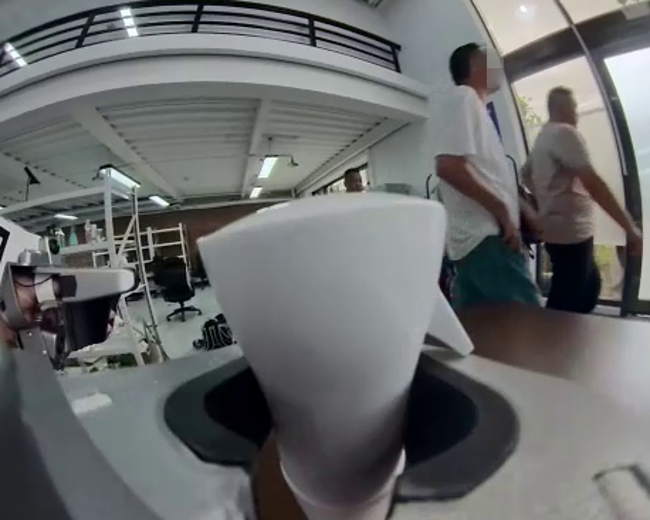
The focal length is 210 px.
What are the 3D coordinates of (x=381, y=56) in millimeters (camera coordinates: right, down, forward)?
(677, -2585, 1962)

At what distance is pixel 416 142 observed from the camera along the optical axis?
2.337 metres

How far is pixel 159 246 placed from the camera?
199.28 inches

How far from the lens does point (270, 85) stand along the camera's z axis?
4.625ft

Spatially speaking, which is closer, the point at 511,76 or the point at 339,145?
the point at 511,76

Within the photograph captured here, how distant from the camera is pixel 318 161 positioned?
13.999 feet

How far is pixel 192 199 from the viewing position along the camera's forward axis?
17.254ft

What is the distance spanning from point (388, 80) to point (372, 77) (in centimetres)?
19.7

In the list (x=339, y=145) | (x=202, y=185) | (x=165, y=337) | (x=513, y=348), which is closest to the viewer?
(x=513, y=348)

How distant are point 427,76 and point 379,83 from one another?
743 millimetres

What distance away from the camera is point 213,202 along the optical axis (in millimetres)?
5455

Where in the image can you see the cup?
(331,326)

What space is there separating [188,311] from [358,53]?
4.905 metres

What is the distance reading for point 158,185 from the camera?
143.67 inches

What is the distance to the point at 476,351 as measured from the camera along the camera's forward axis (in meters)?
0.358

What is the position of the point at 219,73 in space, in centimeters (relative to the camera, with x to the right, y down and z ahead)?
(-86.5, -141.8, 122.6)

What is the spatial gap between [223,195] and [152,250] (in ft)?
8.121

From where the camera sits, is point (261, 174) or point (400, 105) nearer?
point (400, 105)
